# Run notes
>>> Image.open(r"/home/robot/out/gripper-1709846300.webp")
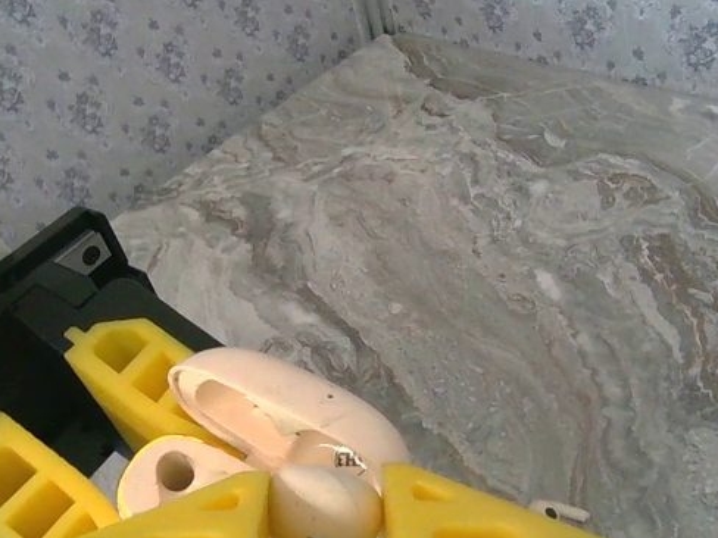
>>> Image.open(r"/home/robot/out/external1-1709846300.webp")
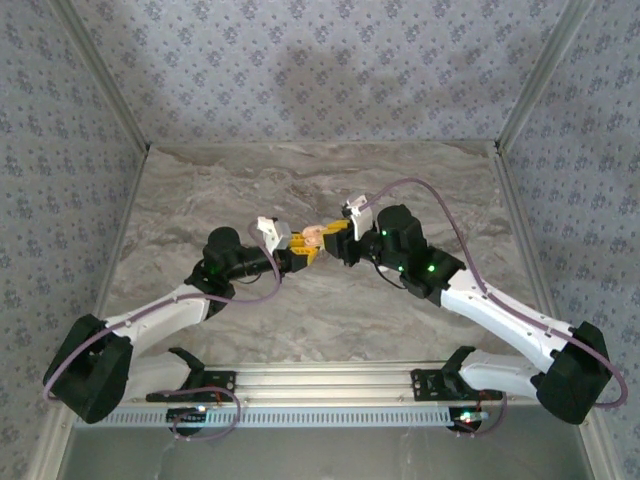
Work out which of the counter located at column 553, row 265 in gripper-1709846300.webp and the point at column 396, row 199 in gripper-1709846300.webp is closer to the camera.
The counter located at column 553, row 265 in gripper-1709846300.webp is nearer the lens.
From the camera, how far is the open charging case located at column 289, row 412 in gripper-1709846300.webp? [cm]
The depth is 10.1 centimetres.
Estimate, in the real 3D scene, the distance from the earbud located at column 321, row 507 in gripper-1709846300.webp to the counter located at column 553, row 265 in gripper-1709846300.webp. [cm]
Roughly 39.9 centimetres in a straight line.
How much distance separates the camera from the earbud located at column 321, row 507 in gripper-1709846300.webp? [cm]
8.1 centimetres.
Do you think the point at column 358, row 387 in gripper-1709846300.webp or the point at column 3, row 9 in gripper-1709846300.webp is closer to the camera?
That's the point at column 358, row 387 in gripper-1709846300.webp.
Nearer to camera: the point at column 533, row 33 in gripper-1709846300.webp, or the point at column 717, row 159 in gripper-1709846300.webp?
The point at column 717, row 159 in gripper-1709846300.webp is closer.
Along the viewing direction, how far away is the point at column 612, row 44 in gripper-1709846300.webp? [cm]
About 60.4 centimetres from the camera.
